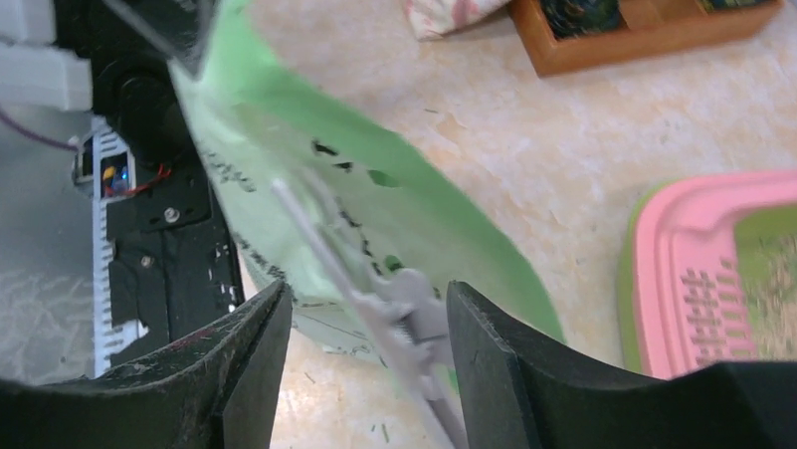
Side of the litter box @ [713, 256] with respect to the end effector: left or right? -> right
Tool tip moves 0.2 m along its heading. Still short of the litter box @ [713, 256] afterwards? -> no
